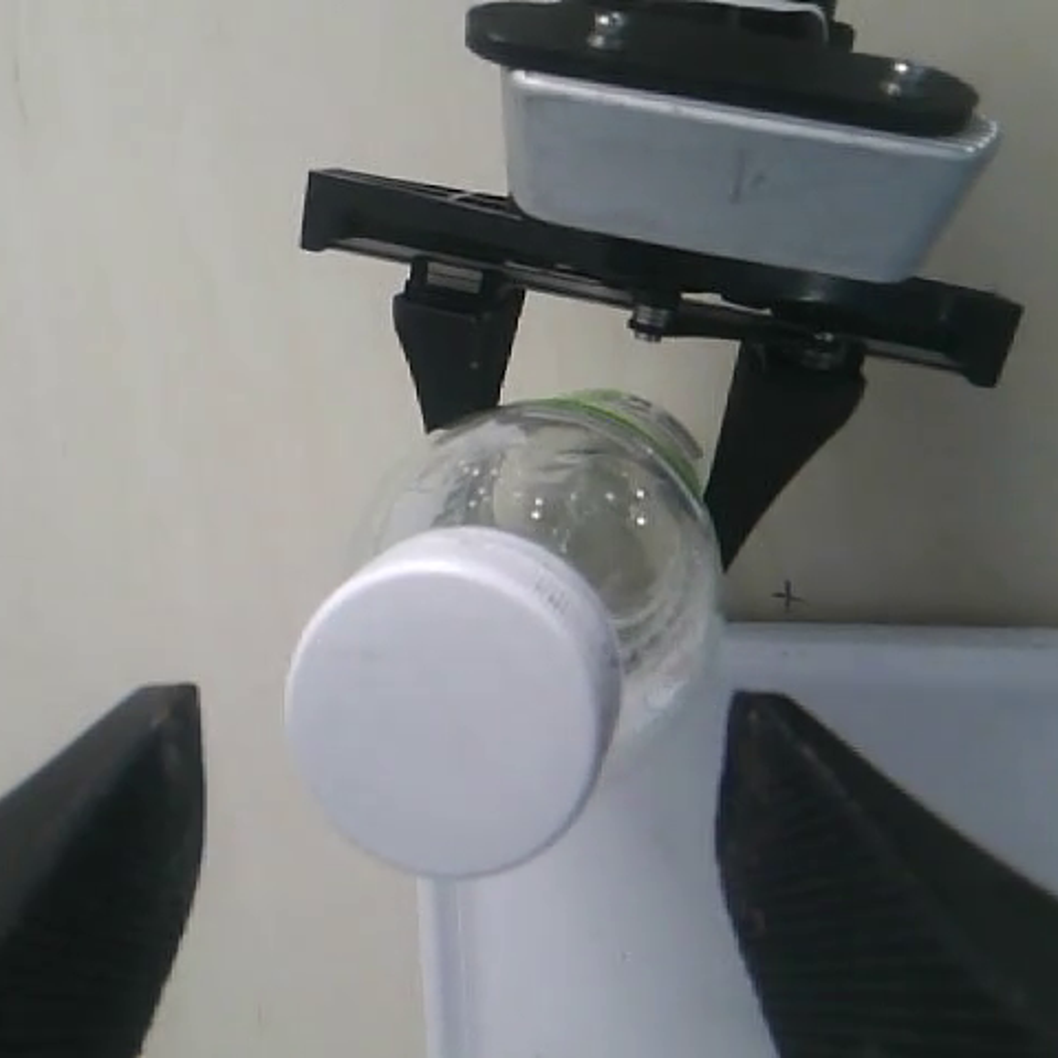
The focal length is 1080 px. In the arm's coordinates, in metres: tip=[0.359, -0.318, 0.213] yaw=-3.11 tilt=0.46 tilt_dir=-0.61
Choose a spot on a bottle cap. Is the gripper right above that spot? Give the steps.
Bottle cap: pixel (452, 699)
Where the gripper would land: (483, 761)
Error right in the picture ≈ -0.004 m
Error up in the picture ≈ 0.006 m
Picture right, in the arm's axes = (cos(yaw), sin(yaw)) = (cos(-3.11), sin(-3.11)) = (-1.000, -0.032)
Picture up, in the arm's axes = (-sin(yaw), cos(yaw)) = (0.032, -1.000)
Move = error right × picture right + error up × picture up = -0.004 × (-1.000, -0.032) + 0.006 × (0.032, -1.000) = (0.004, -0.006) m
Goal = tip + move = (0.359, -0.318) + (0.004, -0.006) = (0.363, -0.324) m
Length of the move = √(0.004² + (-0.006)²) = 0.007 m
Lined up (within 0.02 m)? 0.007 < 0.02, so yes
